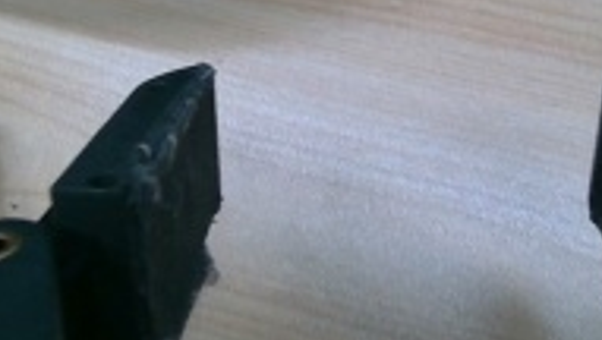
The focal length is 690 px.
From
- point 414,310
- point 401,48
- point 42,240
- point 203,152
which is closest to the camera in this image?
point 42,240

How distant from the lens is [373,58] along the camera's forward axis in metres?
0.145

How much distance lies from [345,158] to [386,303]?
29mm

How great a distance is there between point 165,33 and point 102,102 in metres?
0.021

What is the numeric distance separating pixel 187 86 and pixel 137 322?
0.033 meters

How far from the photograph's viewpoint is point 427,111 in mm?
138

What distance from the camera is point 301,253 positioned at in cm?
12.8

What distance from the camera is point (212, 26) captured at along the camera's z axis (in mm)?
151

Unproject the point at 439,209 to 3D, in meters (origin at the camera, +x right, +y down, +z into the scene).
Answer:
(0.026, 0.007, 0.129)

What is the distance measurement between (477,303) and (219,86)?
0.067 metres

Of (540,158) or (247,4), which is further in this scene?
(247,4)

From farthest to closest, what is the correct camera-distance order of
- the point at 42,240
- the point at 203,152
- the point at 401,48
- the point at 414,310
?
1. the point at 401,48
2. the point at 414,310
3. the point at 203,152
4. the point at 42,240

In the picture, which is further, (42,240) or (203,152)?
(203,152)

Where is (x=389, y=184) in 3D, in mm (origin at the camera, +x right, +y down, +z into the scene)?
(17, 3, 132)

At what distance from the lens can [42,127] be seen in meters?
0.142

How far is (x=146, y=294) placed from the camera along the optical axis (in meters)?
0.075

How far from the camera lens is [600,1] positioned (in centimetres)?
14.8

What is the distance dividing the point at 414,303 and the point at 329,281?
0.015m

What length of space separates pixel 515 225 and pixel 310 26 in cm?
6.1

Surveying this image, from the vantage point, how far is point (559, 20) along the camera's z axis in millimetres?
146

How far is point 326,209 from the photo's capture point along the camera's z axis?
13.1 centimetres

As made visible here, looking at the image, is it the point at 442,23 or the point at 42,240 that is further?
the point at 442,23

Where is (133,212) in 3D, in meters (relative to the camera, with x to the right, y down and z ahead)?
(-0.017, 0.004, 0.071)
